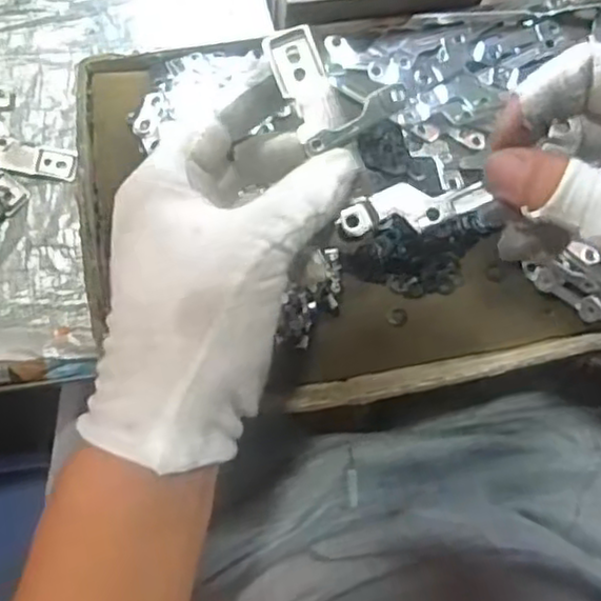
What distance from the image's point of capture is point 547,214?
25.1cm

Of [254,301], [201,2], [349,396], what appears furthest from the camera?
[201,2]

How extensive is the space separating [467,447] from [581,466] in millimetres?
73

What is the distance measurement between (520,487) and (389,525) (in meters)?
0.111

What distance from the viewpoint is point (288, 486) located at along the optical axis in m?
0.500

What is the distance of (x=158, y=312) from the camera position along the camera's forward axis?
0.239 metres

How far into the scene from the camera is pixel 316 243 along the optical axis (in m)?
0.281

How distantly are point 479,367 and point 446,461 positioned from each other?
17.1 centimetres

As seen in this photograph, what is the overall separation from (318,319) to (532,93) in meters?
0.160

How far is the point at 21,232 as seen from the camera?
1.433 ft

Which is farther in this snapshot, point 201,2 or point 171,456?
point 201,2

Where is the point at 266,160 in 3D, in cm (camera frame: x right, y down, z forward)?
(-1.4, -5.8, 28.2)

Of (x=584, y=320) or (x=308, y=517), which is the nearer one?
(x=584, y=320)

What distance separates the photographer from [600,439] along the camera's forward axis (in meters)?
0.525

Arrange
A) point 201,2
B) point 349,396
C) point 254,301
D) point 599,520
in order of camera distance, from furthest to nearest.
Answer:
point 599,520
point 201,2
point 349,396
point 254,301

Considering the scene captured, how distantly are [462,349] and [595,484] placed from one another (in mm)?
199

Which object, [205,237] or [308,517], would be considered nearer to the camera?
[205,237]

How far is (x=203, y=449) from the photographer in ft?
0.835

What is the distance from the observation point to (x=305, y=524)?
0.496 metres

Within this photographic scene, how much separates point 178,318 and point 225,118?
3.38 inches

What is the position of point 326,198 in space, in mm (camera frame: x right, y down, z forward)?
(10, -39, 259)

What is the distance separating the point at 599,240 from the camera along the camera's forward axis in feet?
0.795

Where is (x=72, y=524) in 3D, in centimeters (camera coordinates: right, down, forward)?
(-7.9, 7.4, 26.0)
